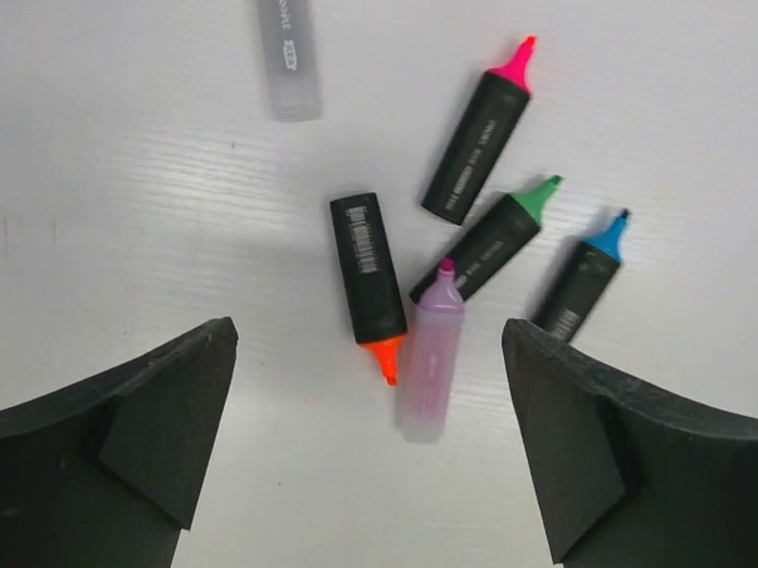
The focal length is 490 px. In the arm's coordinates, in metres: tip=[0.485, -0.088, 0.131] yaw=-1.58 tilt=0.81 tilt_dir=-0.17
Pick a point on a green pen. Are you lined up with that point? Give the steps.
Green pen: pixel (508, 225)
Spot straight below the gripper: (345, 289)
Gap right in the image ~ 0.082 m
Gap up in the image ~ 0.031 m
Image right, in the arm's axes = (cos(yaw), sin(yaw)) = (cos(-1.58), sin(-1.58)) = (-0.009, -1.000)
Image up, in the arm's axes = (-sin(yaw), cos(yaw)) = (1.000, -0.009)
Move = gap right * image right + gap up * image up = 0.082 * (-0.009, -1.000) + 0.031 * (1.000, -0.009) = (0.030, -0.082) m
Goal = tip + move = (0.485, -0.088) + (0.030, -0.082) = (0.515, -0.170) m
Distance to move = sqrt(0.030**2 + (-0.082)**2) = 0.087 m
Lined up (within 0.02 m)? 0.087 >= 0.02, so no
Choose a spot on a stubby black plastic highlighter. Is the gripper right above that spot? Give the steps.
Stubby black plastic highlighter: pixel (500, 99)
Spot straight below the gripper: (345, 289)
Gap right in the image ~ 0.075 m
Gap up in the image ~ 0.092 m
Image right, in the arm's axes = (cos(yaw), sin(yaw)) = (cos(-1.58), sin(-1.58)) = (-0.009, -1.000)
Image up, in the arm's axes = (-sin(yaw), cos(yaw)) = (1.000, -0.009)
Move = gap right * image right + gap up * image up = 0.075 * (-0.009, -1.000) + 0.092 * (1.000, -0.009) = (0.091, -0.076) m
Goal = tip + move = (0.485, -0.088) + (0.091, -0.076) = (0.576, -0.164) m
Distance to move = sqrt(0.091**2 + (-0.076)**2) = 0.119 m
Lined up (within 0.02 m)? 0.119 >= 0.02, so no
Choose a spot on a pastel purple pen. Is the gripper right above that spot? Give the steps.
Pastel purple pen: pixel (439, 313)
Spot straight below the gripper: (345, 289)
Gap right in the image ~ 0.043 m
Gap up in the image ~ -0.011 m
Image right, in the arm's axes = (cos(yaw), sin(yaw)) = (cos(-1.58), sin(-1.58)) = (-0.009, -1.000)
Image up, in the arm's axes = (-sin(yaw), cos(yaw)) = (1.000, -0.009)
Move = gap right * image right + gap up * image up = 0.043 * (-0.009, -1.000) + (-0.011) * (1.000, -0.009) = (-0.011, -0.043) m
Goal = tip + move = (0.485, -0.088) + (-0.011, -0.043) = (0.474, -0.131) m
Distance to move = sqrt((-0.011)**2 + (-0.043)**2) = 0.044 m
Lined up (within 0.02 m)? 0.044 >= 0.02, so no
